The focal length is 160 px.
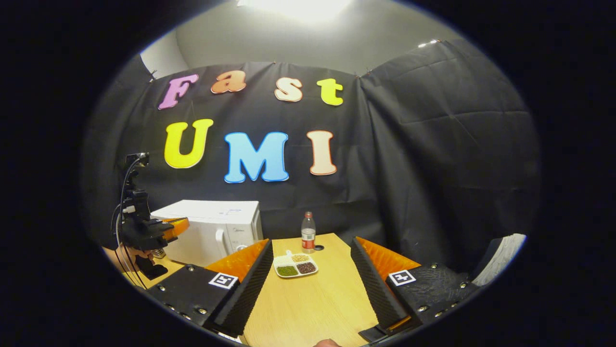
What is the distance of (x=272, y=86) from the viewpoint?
0.816 m

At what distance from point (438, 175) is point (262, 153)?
0.915 metres

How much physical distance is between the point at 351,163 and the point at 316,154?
9.22 inches

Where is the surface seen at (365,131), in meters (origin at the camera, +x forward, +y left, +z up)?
(0.951, -0.376, 0.344)

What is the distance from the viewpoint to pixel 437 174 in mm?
541

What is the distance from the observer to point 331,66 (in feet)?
3.189

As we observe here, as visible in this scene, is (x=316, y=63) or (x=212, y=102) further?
(x=316, y=63)

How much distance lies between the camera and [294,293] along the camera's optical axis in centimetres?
35.5

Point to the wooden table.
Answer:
(318,304)

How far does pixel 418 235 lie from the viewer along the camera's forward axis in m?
0.599

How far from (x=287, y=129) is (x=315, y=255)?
77.4 cm

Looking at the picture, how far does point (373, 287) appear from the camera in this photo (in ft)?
0.235

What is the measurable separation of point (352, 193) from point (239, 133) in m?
0.788

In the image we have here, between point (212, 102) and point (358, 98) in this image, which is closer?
point (212, 102)

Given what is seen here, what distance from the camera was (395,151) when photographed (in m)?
0.786

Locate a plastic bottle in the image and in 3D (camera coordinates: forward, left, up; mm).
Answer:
(308, 231), at (641, 4, -275)

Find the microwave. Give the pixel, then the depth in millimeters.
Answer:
(212,229), 404 millimeters

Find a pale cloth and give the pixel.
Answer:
(500, 251)

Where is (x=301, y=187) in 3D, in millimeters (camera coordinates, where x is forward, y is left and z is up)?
(879, 49, -70)

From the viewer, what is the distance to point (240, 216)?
480 millimetres
